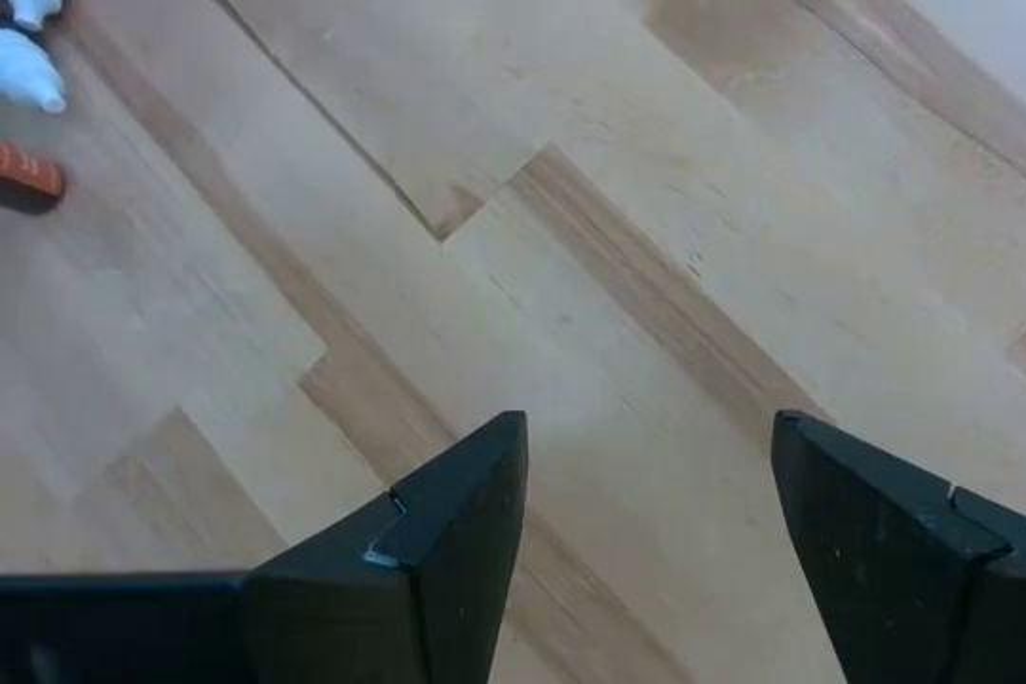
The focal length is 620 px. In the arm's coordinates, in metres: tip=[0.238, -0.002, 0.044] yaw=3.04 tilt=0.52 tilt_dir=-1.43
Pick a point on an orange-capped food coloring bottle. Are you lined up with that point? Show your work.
Orange-capped food coloring bottle: at (31, 173)
Where the gripper would land: (675, 440)
Error right in the image: about -0.187 m
Error up in the image: about 0.075 m
Image right, in the arm's axes = (cos(yaw), sin(yaw)) = (cos(3.04), sin(3.04)) = (-0.995, 0.101)
Image up, in the arm's axes = (-sin(yaw), cos(yaw)) = (-0.101, -0.995)
Move = error right * image right + error up * image up = -0.187 * (-0.995, 0.101) + 0.075 * (-0.101, -0.995) = (0.178, -0.094) m
Target = tip + move = (0.238, -0.002) + (0.178, -0.094) = (0.416, -0.096) m
Length of the move = sqrt(0.178^2 + (-0.094)^2) = 0.201 m
Lined up (within 0.02 m)? 0.201 >= 0.02, so no
